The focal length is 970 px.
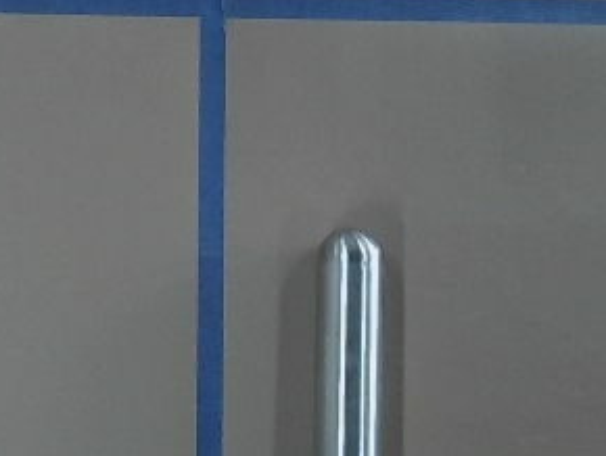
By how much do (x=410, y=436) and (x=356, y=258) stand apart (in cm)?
7.5

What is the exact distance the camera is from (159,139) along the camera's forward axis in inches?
14.20

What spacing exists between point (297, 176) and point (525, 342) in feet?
0.36

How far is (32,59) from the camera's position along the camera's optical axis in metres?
0.35

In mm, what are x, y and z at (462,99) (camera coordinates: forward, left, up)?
(379, -60, 49)

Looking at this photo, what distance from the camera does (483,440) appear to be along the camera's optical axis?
38.3 cm

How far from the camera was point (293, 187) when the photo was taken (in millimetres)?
369

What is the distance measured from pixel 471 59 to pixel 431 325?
10.2 centimetres

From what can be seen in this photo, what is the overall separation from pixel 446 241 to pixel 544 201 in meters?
0.04

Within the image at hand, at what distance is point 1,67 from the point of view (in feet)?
1.15

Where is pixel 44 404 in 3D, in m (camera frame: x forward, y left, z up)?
(0.356, 0.096, -0.066)

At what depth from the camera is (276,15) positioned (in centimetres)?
36.7

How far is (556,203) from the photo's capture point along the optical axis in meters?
0.39

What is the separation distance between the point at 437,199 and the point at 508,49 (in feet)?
0.21

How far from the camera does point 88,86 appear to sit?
356 millimetres

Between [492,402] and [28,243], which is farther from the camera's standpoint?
[492,402]

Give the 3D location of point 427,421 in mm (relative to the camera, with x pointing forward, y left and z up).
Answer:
(379, -47, -74)

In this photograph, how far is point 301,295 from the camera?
37.0 cm

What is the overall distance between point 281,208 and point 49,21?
4.36 inches

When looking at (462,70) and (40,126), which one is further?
(462,70)
